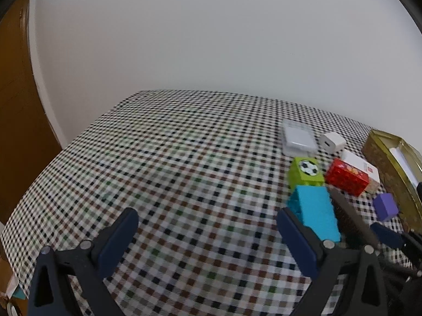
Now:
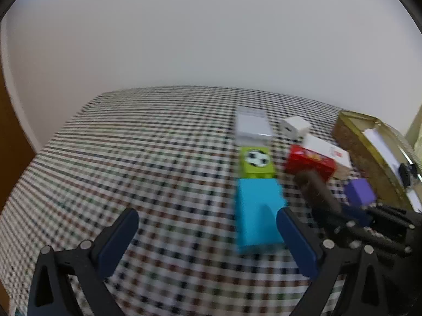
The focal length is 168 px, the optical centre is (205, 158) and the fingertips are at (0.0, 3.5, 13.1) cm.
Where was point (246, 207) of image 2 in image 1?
[304, 211]
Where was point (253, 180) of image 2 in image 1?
[307, 186]
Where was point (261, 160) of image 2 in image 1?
[312, 170]
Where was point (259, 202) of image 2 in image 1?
[315, 208]
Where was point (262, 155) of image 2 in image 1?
[312, 165]
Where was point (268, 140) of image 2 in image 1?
[311, 152]
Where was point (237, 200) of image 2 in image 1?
[293, 205]
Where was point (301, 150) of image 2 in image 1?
[342, 164]
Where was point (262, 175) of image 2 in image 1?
[313, 183]
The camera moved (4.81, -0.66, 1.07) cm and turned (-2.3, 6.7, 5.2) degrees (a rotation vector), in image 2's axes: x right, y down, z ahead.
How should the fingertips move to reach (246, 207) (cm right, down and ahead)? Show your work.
Same point in image 1: (304, 211)
Lens distortion: too large to triangulate
Depth by eye: about 14.0 cm
Right of the camera: about 3.5 cm
Down from the camera: about 4.3 cm
From the fingertips = (right, down, depth) - fingertips = (3.5, 4.3, 14.0) - (0.0, 3.5, 13.1) = (3.5, 0.8, 0.9) cm
Between the fingers? maybe
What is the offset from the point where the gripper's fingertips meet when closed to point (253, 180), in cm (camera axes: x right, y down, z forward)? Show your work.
Same point in image 1: (307, 186)
Lens distortion: too large to triangulate
Depth by eye: about 16.1 cm
Right of the camera = (x - centre x) * depth / focal length = (253 - 205) * 16.1 / 168 = 4.6 cm
Down from the camera = (y - centre y) * depth / focal length = (180 - 158) * 16.1 / 168 = 2.1 cm
From the fingertips = (right, down, depth) - fingertips = (4.6, 2.1, 16.1) - (0.0, 3.5, 13.1) = (4.6, -1.4, 3.0) cm
Between the fingers? no
